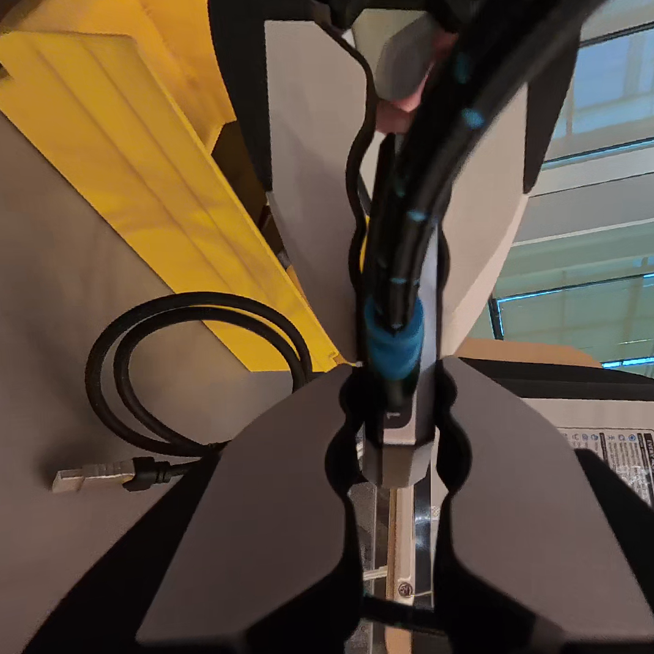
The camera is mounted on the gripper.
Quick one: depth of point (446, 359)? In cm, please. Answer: 12.2
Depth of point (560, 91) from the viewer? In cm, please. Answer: 13.6
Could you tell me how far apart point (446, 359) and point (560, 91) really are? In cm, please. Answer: 8.1
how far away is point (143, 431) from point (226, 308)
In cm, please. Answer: 11.9
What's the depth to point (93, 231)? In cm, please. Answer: 35.0
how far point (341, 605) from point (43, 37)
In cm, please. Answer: 28.5
